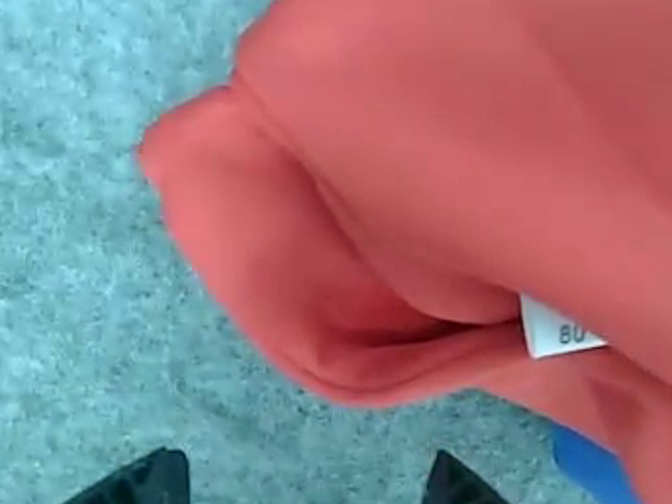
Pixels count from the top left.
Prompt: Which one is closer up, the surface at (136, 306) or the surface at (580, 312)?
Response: surface at (580, 312)

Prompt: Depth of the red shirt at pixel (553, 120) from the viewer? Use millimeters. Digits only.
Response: 135

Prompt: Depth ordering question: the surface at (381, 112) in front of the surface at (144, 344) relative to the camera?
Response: yes

